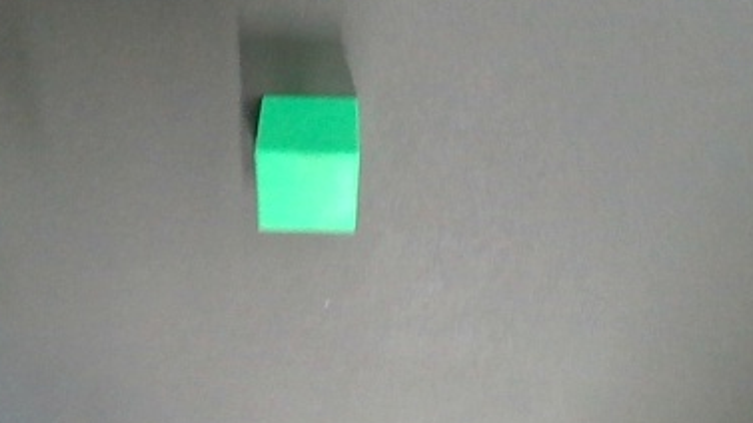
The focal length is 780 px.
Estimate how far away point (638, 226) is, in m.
0.311
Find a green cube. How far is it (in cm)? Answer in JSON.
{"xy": [310, 134], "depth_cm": 26.3}
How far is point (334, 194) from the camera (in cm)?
26.3
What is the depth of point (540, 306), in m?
0.342
